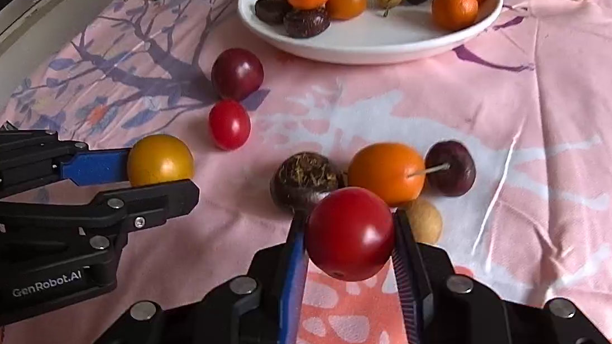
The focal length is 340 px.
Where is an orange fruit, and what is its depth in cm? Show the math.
Location: (383, 168)
Edge pixels: (356, 154), (422, 188)
Size in the image = √((422 − 356)² + (188 − 154)²) = 74 px
Real size ≈ 3.8 cm
Depth = focal length × real size / size in the image = 340 × 3.8 / 74 = 17.5 cm
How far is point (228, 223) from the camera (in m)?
0.18
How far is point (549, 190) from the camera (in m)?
0.18
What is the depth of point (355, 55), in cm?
23.5
